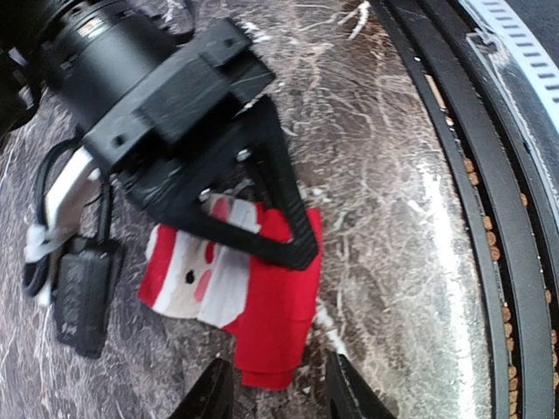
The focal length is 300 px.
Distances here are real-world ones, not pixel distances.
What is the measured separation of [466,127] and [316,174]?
10.0 cm

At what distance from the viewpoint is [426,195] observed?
151 mm

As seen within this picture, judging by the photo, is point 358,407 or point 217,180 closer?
point 358,407

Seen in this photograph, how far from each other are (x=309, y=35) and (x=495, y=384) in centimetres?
27.2

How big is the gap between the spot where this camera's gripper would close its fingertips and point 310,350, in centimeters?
6.0

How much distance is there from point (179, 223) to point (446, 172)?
0.14 metres

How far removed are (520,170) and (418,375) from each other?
13.0cm

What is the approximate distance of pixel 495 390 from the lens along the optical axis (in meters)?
0.10

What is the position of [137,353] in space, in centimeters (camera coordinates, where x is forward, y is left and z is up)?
(17.8, 9.3, -9.9)

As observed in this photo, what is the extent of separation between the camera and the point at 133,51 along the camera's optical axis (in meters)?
0.09

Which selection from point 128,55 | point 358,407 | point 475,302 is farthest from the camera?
point 475,302

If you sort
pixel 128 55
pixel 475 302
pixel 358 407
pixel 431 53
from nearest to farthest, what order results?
pixel 358 407
pixel 128 55
pixel 475 302
pixel 431 53

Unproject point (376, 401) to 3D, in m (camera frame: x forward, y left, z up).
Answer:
(0.062, -0.027, -0.049)

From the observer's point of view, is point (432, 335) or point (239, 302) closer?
point (432, 335)

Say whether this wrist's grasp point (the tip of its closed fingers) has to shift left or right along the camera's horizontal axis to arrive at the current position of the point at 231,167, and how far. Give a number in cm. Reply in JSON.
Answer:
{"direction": "left", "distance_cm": 1.8}

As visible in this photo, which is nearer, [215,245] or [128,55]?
[128,55]

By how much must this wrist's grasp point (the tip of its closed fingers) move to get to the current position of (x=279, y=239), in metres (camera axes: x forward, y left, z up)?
(0.048, -0.001, 0.040)

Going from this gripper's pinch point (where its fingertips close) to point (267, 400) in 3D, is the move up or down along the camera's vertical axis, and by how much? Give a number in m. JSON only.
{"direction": "down", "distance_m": 0.051}

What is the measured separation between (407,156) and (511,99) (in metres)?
0.09

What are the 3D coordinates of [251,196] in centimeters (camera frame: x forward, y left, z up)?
(18.6, 1.3, 0.9)

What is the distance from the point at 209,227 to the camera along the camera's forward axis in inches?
4.53

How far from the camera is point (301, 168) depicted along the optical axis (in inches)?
7.13

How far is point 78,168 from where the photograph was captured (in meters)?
0.09

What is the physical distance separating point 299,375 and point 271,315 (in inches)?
1.63

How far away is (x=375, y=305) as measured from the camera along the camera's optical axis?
14.3 centimetres

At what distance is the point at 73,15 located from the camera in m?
0.08

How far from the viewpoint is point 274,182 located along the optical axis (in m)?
0.13
